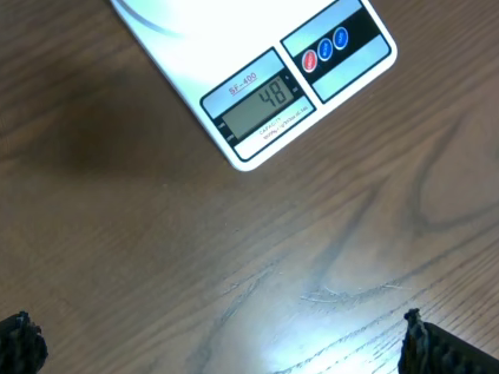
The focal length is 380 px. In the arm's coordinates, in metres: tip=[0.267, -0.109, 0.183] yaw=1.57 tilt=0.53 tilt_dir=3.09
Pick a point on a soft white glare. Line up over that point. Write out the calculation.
Soft white glare: at (347, 363)
Going straight down, the gripper lands at: (214, 273)
Offset right in the picture ≈ 0.100 m
Offset up in the picture ≈ -0.067 m
Picture right, in the arm's axes = (cos(yaw), sin(yaw)) = (cos(1.57), sin(1.57)) = (0.001, 1.000)
Picture up, in the arm's axes = (-sin(yaw), cos(yaw)) = (-1.000, 0.001)
Move = offset right × picture right + offset up × picture up = 0.100 × (0.001, 1.000) + (-0.067) × (-1.000, 0.001) = (0.067, 0.100) m
New position = tip + move = (0.267, -0.109) + (0.067, 0.100) = (0.334, -0.009) m
Length of the move = √(0.067² + 0.100²) = 0.120 m
Already lined up (within 0.02 m)? 0.120 ≥ 0.02, so no
